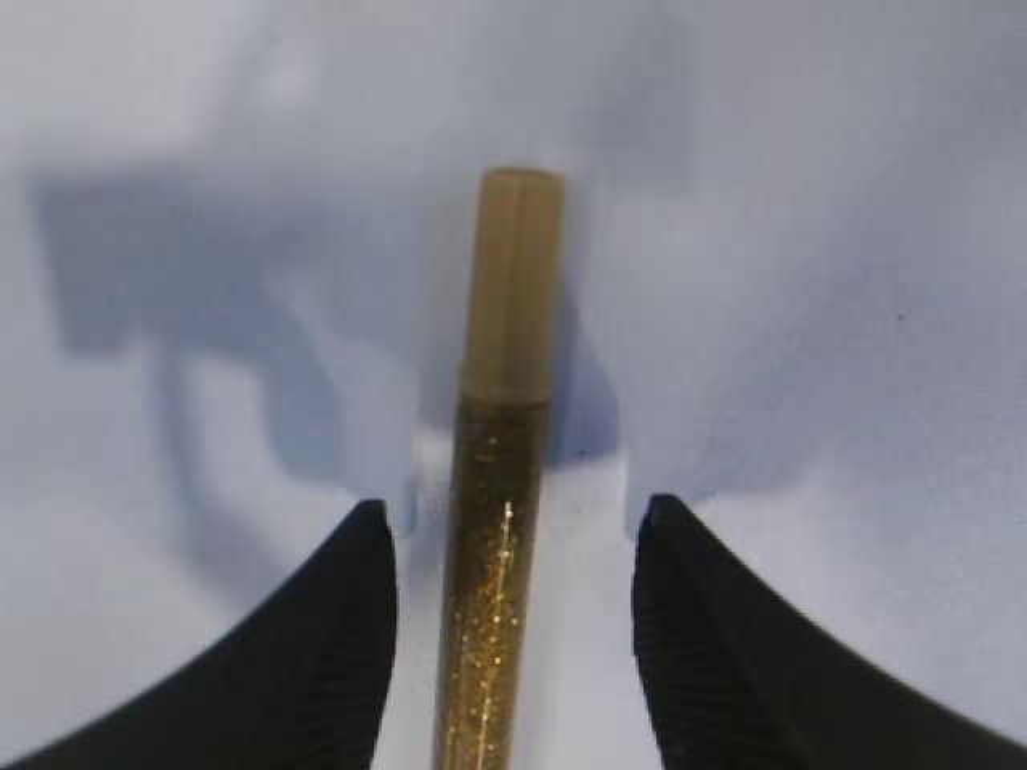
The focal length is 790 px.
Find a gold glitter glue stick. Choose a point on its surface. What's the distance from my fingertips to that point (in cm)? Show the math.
Where the fingertips would meet: at (509, 520), depth ≈ 12.1 cm
Gold glitter glue stick: at (490, 595), depth ≈ 12.4 cm
Ahead = object depth − fingertip depth = 12.4 − 12.1 = 0.3 cm
Right of the fingertips ≈ -0.3 cm
Down from the fingertips ≈ 1.3 cm
Straight-line distance = √(ahead² + right² + down²) = √(0.3² + (-0.3)² + 1.3²) = 1.4 cm
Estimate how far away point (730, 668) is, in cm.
7.6
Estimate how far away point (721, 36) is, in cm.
10.8
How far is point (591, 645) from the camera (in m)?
0.14
